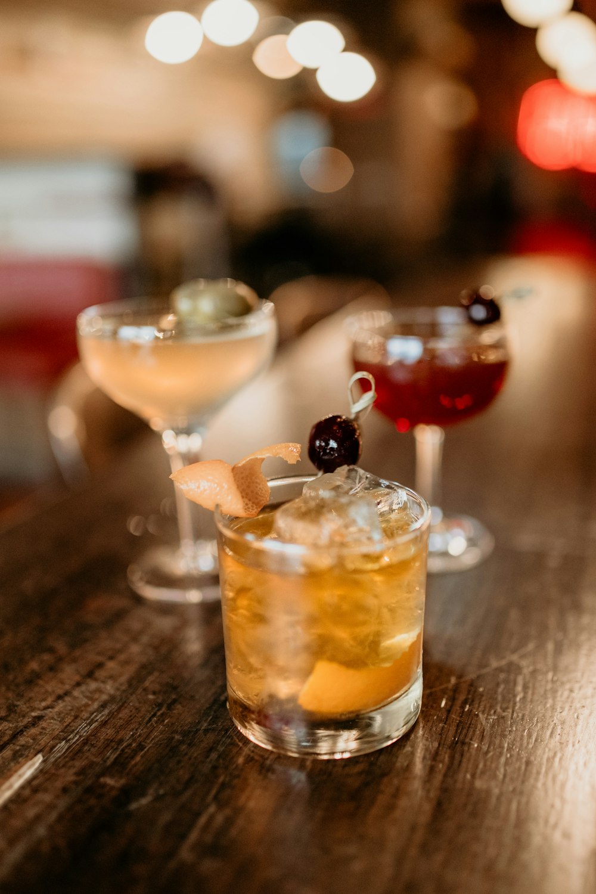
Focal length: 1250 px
longest side of the green olive at pixel column 213, row 300 (millimetres) ... 44
the orange peel garnish at pixel column 233, row 481 width estimate (millimetres) ... 24
the green olive at pixel column 213, row 300 width (real) (millimetres) ... 21
the stemmed glass at pixel column 176, row 407 width (real) (millimetres) ... 81
the stemmed glass at pixel column 176, row 407 estimated length (millimetres) ... 152
